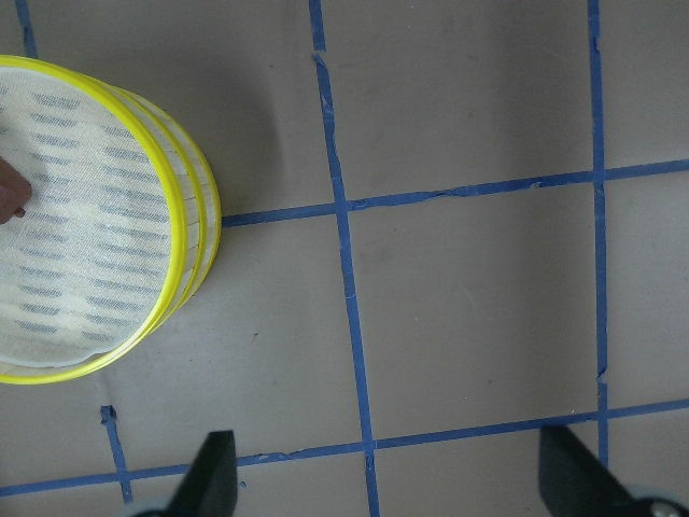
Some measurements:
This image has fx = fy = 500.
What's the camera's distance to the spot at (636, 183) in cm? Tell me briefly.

About 45.7 cm.

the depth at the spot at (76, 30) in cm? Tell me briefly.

41.9 cm.

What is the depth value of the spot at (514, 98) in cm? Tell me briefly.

The depth is 43.9 cm.

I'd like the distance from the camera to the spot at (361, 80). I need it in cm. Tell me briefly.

Looks like 43.3 cm.

